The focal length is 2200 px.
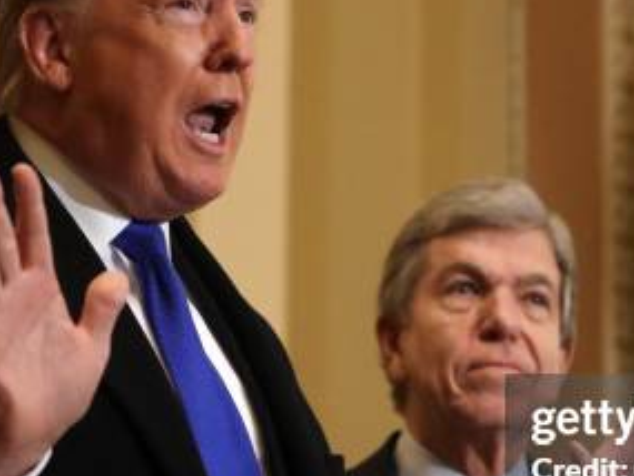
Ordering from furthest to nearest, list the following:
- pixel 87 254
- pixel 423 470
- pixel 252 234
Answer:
1. pixel 252 234
2. pixel 423 470
3. pixel 87 254

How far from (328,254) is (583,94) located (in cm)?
105

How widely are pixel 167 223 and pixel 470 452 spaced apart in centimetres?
85

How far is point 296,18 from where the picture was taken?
4754 millimetres

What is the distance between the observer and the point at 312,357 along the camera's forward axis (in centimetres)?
459

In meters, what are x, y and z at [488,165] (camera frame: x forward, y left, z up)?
(5.14, -0.40, 0.17)

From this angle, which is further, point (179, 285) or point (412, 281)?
point (412, 281)

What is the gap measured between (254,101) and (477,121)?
1.09 meters

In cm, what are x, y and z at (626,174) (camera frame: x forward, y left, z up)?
(545, -77, 16)

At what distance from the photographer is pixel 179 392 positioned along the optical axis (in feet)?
6.25

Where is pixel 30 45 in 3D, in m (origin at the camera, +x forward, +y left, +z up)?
(2.08, 0.27, 0.18)

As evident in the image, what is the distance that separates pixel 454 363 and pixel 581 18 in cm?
269

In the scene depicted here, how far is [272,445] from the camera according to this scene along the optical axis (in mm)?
1996

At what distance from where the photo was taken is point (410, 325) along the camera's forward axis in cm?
302

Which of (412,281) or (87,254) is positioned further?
(412,281)

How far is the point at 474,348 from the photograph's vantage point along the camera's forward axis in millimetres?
2942

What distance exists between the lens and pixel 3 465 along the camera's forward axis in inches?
61.0

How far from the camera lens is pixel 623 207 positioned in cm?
542

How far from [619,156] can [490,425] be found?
2.66 m

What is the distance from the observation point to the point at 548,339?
2.96 m

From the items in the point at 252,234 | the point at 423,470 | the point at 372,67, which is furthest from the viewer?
the point at 372,67

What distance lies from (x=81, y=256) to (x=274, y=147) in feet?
7.50

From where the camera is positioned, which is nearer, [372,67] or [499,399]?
[499,399]
